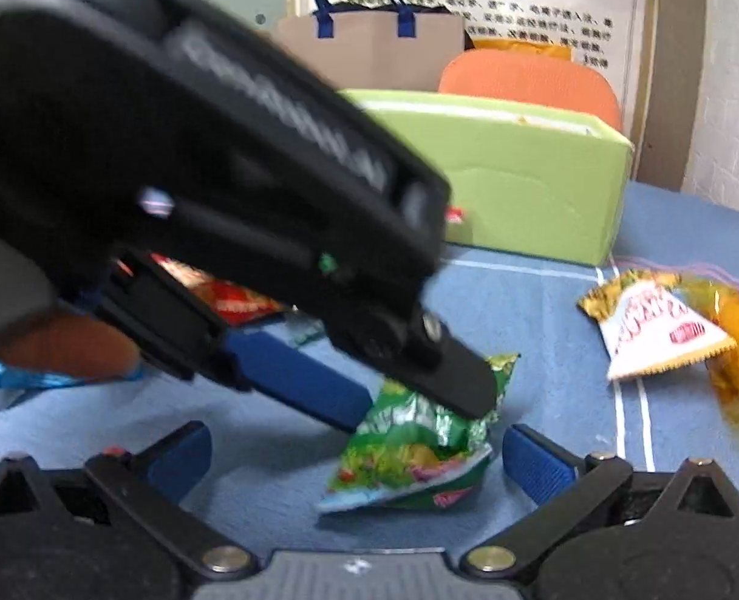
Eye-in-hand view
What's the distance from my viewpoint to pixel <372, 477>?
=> 4.7 inches
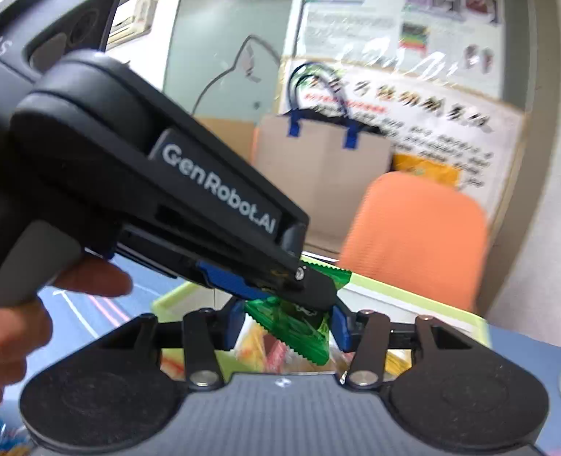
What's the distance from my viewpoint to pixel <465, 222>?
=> 21.1 inches
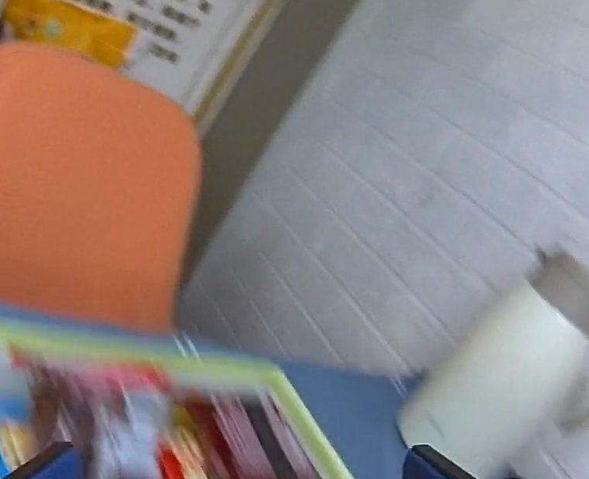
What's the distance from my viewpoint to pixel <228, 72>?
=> 42.4 inches
